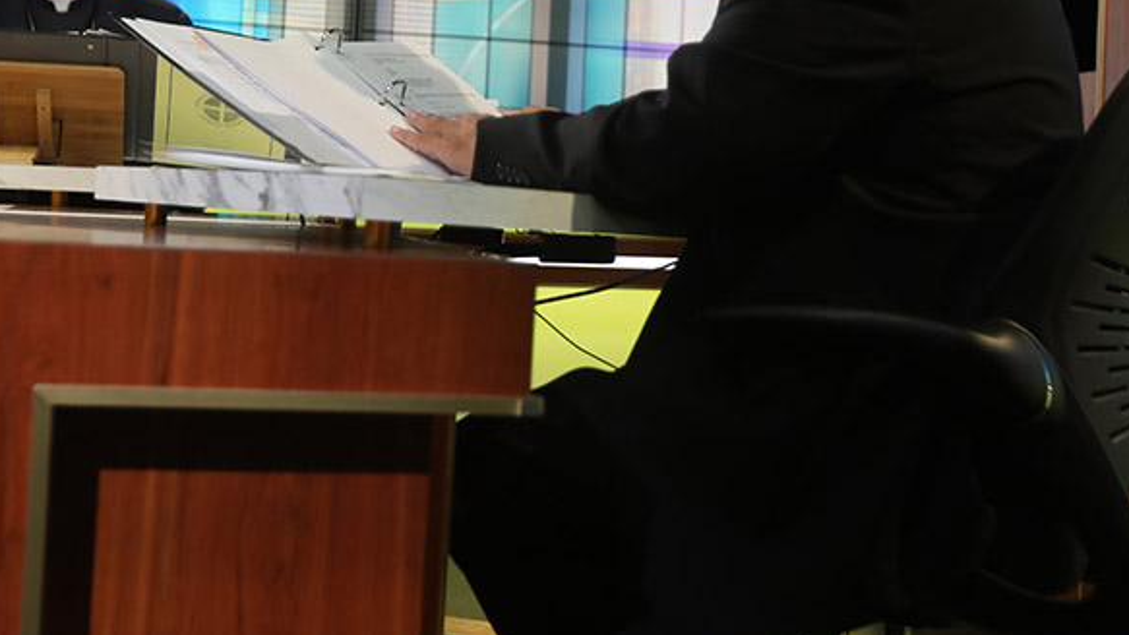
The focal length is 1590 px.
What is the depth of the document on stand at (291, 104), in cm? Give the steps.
Edge pixels: (124, 20), (498, 114)
Physical span ~ 39.3 cm
Span in the image = sqrt((498 - 124)**2 + (114 - 20)**2) = 386 px
Distance = focal length * physical span / span in the image = 1590 * 39.3 / 386 = 161.9 cm
